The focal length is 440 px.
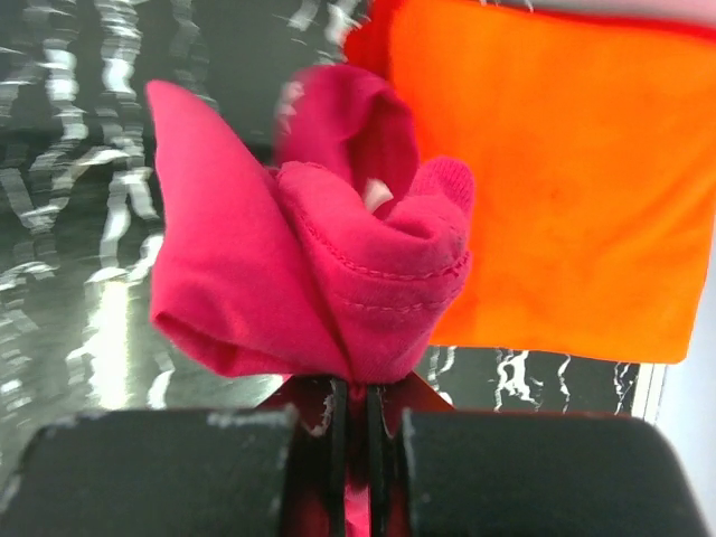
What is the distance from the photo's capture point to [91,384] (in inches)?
11.47

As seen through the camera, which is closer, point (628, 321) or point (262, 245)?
point (262, 245)

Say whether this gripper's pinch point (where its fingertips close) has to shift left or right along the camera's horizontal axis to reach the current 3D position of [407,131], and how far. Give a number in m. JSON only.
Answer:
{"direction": "right", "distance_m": 0.027}

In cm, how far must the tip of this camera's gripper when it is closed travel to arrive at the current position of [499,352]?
20.3

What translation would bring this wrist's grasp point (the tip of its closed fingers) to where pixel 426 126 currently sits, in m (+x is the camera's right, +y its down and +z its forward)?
(0.040, -0.105, 0.108)

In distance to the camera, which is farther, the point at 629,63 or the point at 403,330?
the point at 629,63

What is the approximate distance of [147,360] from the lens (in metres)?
0.29

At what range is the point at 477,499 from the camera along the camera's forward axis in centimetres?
3.0

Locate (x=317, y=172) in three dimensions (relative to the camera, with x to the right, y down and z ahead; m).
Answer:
(-0.012, -0.027, 0.119)

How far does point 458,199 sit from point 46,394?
1.015 feet

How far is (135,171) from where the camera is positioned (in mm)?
278

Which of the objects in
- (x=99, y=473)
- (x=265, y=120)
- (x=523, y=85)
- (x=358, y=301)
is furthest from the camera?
(x=265, y=120)

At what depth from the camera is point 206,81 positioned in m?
0.28

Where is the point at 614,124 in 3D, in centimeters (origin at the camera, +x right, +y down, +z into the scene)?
(15.6, -9.2, 26.8)

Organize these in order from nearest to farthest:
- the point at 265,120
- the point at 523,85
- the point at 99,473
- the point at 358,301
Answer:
the point at 99,473, the point at 358,301, the point at 523,85, the point at 265,120

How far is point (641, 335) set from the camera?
28.8 centimetres

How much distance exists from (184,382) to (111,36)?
22.5 cm

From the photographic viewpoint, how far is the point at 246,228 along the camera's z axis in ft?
0.34

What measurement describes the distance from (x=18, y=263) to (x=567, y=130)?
35.5cm

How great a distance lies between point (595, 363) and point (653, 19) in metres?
0.23

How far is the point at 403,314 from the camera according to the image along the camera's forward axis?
0.10 m

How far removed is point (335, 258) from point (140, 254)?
23.4 centimetres

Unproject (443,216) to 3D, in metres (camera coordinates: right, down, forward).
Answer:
(0.019, -0.013, 0.104)

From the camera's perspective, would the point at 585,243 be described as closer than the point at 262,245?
No

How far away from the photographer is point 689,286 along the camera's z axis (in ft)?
0.93

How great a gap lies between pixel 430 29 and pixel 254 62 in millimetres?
111

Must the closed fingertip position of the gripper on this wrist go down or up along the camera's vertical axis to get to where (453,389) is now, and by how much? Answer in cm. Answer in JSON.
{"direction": "down", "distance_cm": 6.6}
